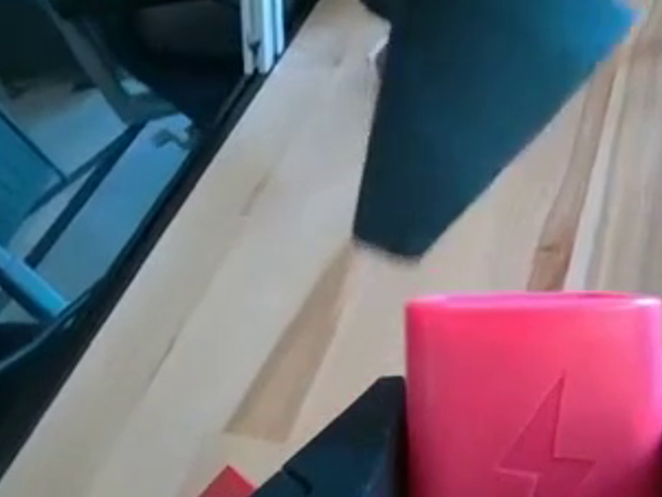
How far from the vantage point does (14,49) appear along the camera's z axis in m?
2.75

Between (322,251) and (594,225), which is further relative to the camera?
(322,251)

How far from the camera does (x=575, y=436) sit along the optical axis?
0.08 m

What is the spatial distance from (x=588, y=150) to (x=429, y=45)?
0.22m

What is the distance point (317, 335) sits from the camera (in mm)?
314

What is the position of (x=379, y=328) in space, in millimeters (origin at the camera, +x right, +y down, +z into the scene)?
(21, 34, 301)

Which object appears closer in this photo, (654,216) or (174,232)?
(654,216)

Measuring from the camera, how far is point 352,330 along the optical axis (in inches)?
12.05

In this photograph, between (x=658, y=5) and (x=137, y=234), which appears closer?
(x=658, y=5)

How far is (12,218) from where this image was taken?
2.23 meters

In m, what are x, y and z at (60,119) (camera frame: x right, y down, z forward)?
(-0.875, -0.423, 2.597)

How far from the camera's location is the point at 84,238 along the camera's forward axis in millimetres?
2049

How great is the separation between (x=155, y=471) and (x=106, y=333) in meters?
0.10

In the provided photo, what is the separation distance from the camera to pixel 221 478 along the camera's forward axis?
0.25 meters

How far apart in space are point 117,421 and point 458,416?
275 millimetres

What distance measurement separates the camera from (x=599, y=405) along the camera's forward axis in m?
0.08

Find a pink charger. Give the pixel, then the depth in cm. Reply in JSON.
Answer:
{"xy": [535, 451], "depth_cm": 8.0}
